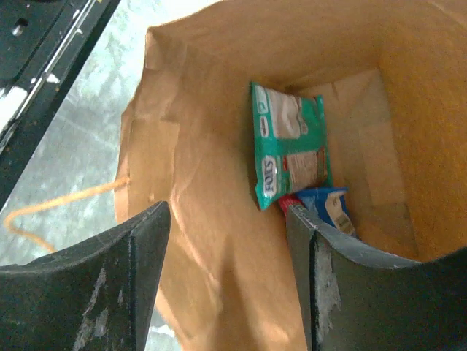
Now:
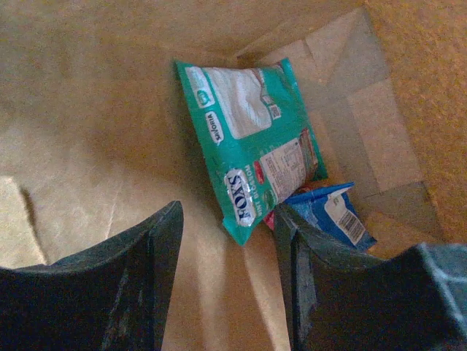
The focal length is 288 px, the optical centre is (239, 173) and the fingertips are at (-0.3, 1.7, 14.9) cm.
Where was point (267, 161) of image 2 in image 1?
[291, 159]
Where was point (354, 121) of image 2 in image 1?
[360, 148]
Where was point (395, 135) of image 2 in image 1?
[389, 164]
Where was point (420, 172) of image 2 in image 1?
[405, 195]
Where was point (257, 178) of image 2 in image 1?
[283, 167]
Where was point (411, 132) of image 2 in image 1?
[401, 164]
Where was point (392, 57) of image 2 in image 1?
[394, 107]
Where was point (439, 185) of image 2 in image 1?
[417, 206]
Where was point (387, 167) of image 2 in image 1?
[380, 187]
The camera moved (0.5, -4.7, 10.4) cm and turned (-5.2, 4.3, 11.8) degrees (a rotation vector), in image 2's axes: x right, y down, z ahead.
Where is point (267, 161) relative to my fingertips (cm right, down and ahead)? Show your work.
In image 1: (291, 159)
Lens distortion: small
With the camera's turn undone = (291, 159) rotated by (5.2, -4.3, -11.8) degrees = (263, 125)
Parallax in y = 125 − 161 = -36 px
Pixels from centre = 125 − 173 = -48 px
Depth = (focal length × move down − pixels from centre × move ahead) ÷ parallax = (288 × (-4.7) − (-48) × 10.4) ÷ (-36) = (-1353.6 − (-499.2)) ÷ (-36) = -854.4 ÷ (-36) = 23.7 cm
Right of the camera = (x − centre x) × depth ÷ focal length = (267 − 239) × 23.7 ÷ 288 = 2.3 cm
Down from the camera = (y − centre y) × depth ÷ focal length = (161 − 173) × 23.7 ÷ 288 = -1.0 cm
Offset = (right, down, depth) − fingertips = (2.3, -1.0, 23.7) − (-0.3, 1.7, 14.9) = (2.6, -2.7, 8.8) cm
Between the fingers? no
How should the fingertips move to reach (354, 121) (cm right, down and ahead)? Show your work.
In image 1: (360, 148)
Lens distortion: small
With the camera's turn undone = (360, 148) rotated by (5.2, -4.3, -11.8) degrees = (327, 101)
Parallax in x = 327 − 354 = -27 px
Pixels from centre = 327 − 239 = 88 px
Depth = (focal length × move right − pixels from centre × move ahead) ÷ parallax = (288 × 0.5 − 88 × 10.4) ÷ (-27) = (144 − 915.2) ÷ (-27) = -771.2 ÷ (-27) = 28.6 cm
Right of the camera ≈ 11.6 cm
Down from the camera ≈ -5.2 cm
Offset = (right, down, depth) − fingertips = (11.6, -5.2, 28.6) − (-0.3, 1.7, 14.9) = (11.9, -6.9, 13.7) cm
Between the fingers? no
